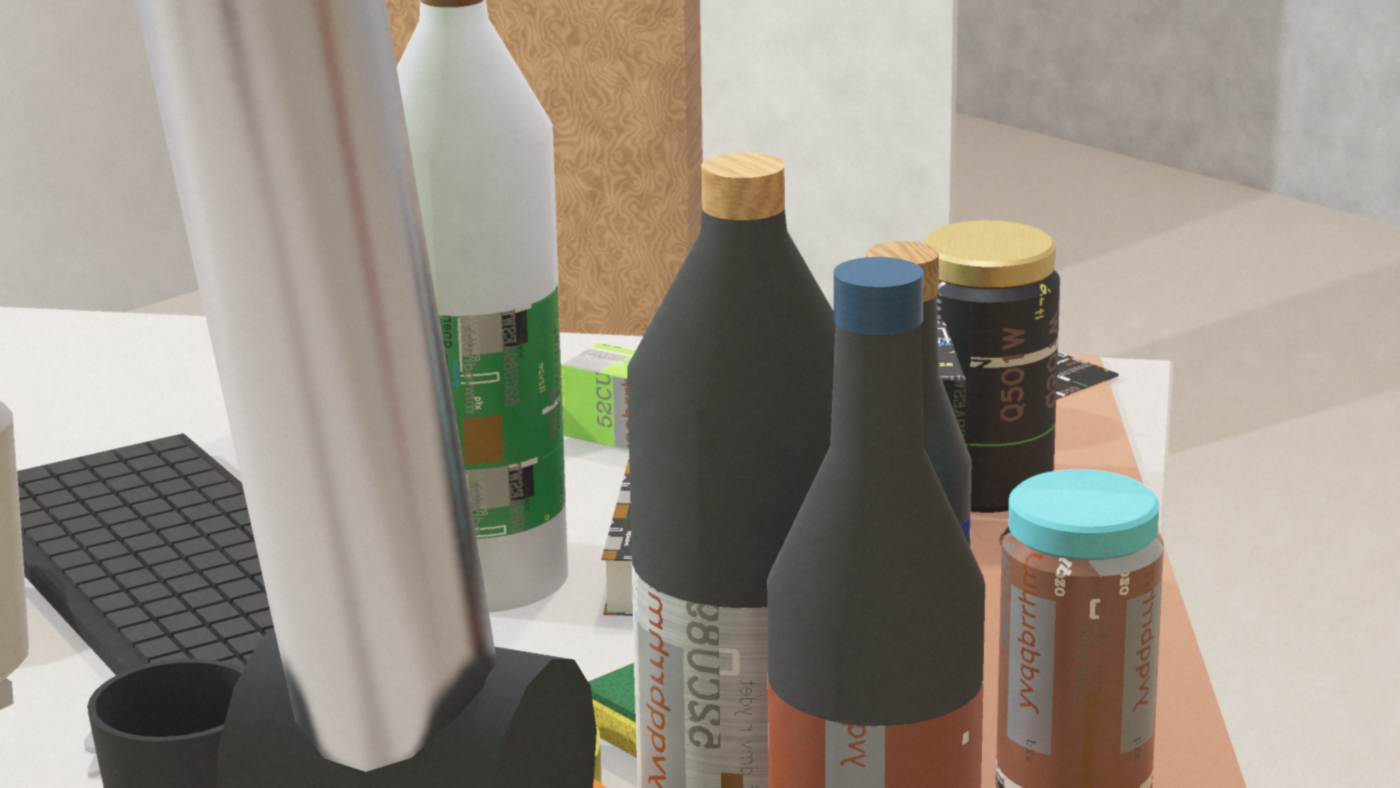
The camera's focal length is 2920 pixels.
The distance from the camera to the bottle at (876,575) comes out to 0.98 metres.
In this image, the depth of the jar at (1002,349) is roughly 1.48 metres.
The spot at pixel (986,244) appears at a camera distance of 1.49 metres.
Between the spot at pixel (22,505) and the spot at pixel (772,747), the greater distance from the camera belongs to the spot at pixel (22,505).
